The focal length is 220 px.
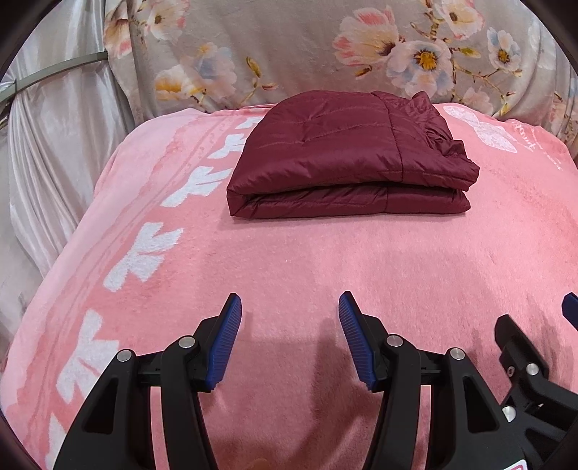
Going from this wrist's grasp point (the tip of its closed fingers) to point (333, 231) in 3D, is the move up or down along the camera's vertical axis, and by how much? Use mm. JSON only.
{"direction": "up", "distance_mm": 44}

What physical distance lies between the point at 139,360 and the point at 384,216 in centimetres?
20.8

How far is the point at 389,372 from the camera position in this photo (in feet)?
0.201

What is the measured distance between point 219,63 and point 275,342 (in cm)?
66.7

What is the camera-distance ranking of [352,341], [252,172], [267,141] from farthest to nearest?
[267,141]
[252,172]
[352,341]

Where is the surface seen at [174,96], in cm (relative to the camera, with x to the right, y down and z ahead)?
(-36.1, -45.6, 52.0)

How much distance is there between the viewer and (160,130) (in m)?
0.464

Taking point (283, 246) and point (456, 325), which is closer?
point (456, 325)

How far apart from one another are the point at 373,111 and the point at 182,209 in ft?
0.890

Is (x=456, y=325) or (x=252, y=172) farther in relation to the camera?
(x=252, y=172)

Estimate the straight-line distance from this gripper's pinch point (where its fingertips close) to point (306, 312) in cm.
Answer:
2.1

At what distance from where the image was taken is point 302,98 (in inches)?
11.39

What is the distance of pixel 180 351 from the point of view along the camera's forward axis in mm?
68

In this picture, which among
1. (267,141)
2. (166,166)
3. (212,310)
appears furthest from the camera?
(166,166)

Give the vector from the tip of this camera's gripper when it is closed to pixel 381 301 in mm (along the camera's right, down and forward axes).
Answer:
(61, 4, 7)

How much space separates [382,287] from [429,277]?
3.9 centimetres

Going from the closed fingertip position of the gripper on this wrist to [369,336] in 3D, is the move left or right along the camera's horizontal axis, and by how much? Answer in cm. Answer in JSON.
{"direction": "right", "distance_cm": 3.2}

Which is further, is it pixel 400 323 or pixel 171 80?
pixel 171 80

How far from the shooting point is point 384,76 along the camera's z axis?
1.449ft

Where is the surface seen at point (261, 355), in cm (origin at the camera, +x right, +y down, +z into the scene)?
(-1.8, 7.0, 12.7)

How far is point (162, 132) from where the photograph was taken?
0.457 meters

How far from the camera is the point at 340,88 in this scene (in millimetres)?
497

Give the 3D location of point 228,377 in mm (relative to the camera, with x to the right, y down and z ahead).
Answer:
(-38, 84, 118)

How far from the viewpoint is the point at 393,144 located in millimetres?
167

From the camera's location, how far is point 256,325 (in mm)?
143

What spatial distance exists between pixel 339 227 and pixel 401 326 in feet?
0.336

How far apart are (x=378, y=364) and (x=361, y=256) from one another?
0.109 metres
